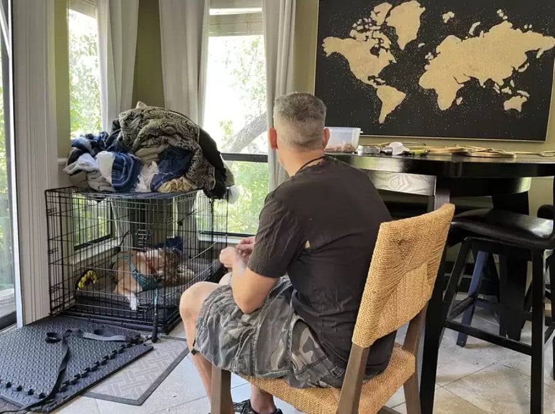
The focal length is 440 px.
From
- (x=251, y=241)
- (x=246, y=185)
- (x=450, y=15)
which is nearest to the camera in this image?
(x=251, y=241)

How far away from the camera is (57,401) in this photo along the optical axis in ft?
5.52

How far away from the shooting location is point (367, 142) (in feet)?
9.77

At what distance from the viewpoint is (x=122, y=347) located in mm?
2117

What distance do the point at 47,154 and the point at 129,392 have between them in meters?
1.34

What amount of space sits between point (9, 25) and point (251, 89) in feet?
5.01

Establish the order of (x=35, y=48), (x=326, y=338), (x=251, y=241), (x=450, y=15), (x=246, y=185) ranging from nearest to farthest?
(x=326, y=338) → (x=251, y=241) → (x=35, y=48) → (x=450, y=15) → (x=246, y=185)

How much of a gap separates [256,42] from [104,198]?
1566mm

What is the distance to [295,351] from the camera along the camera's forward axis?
3.67ft

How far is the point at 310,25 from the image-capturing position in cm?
300

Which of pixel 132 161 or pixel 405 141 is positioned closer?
pixel 132 161

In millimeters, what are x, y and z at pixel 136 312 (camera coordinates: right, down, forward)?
(-793, 591, 2463)

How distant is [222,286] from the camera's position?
1.38 metres

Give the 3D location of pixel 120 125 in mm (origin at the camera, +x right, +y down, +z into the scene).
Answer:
(-910, -473, 2543)

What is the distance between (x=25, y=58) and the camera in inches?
86.2

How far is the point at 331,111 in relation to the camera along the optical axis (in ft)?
9.80

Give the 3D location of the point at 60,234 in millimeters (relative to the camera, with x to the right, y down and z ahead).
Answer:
(-1232, 158, 2492)

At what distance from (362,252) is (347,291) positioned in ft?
0.33

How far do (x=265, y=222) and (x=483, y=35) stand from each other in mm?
2299

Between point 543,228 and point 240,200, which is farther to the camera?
point 240,200

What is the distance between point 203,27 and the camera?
308 cm

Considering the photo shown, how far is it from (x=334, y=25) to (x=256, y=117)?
81 cm

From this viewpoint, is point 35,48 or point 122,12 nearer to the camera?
point 35,48
